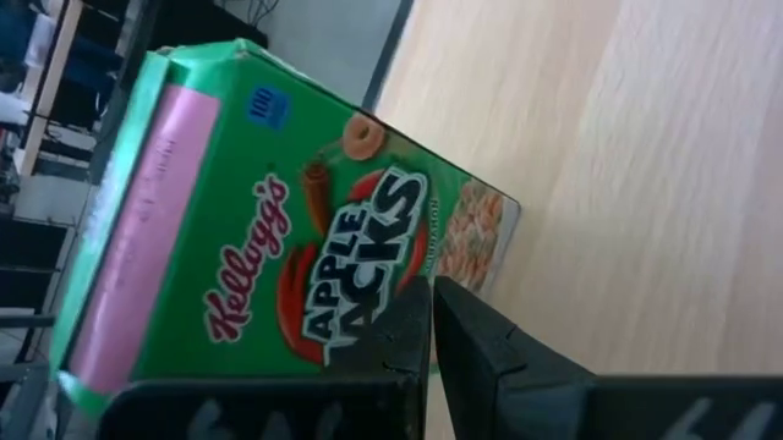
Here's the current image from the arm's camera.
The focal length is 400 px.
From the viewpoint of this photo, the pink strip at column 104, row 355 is 8 centimetres away.
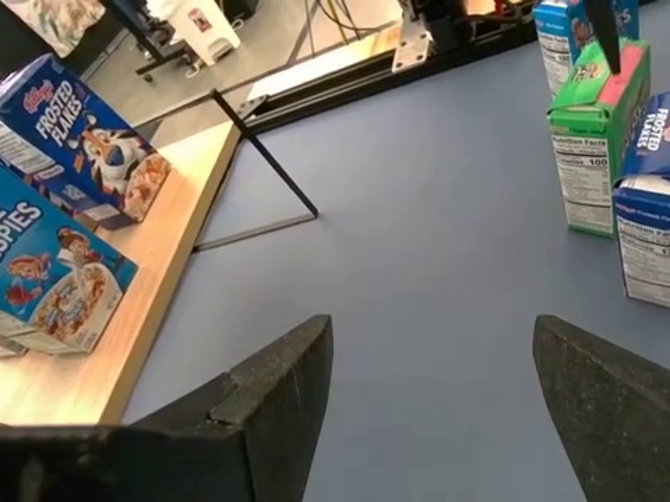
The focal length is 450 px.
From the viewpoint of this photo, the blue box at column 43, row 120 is 32 centimetres away.
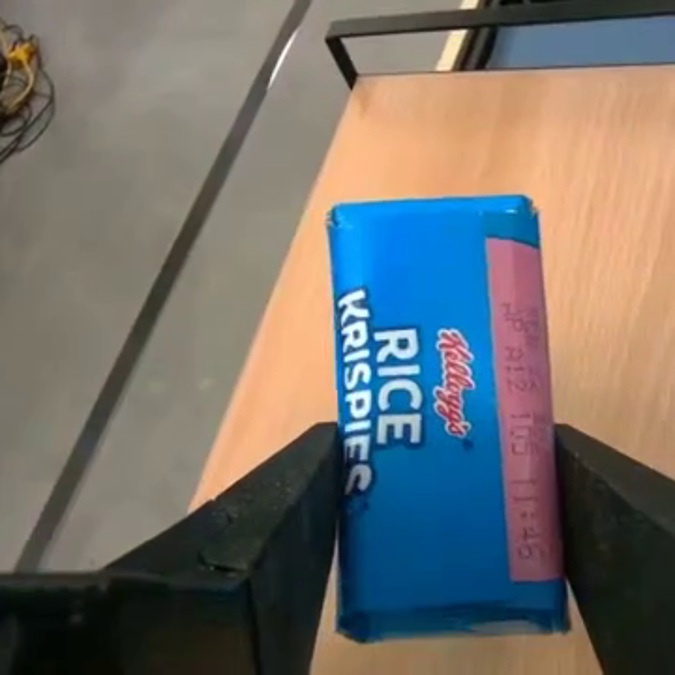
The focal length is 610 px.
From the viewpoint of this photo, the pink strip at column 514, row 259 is 10 centimetres away.
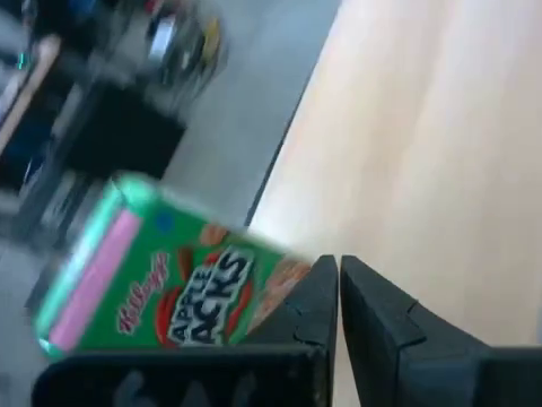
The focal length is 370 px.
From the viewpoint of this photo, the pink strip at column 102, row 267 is 13 centimetres away.
